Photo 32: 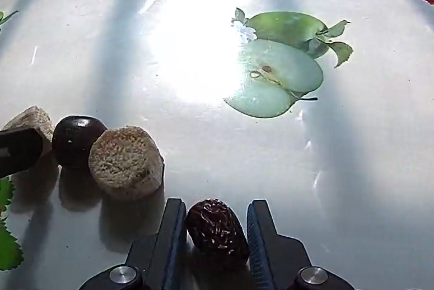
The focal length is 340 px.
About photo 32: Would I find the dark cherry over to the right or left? Left
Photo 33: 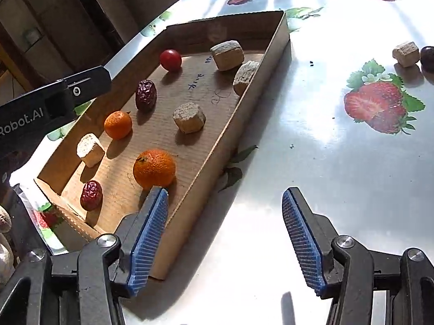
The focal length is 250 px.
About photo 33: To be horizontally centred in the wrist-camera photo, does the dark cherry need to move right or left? Left
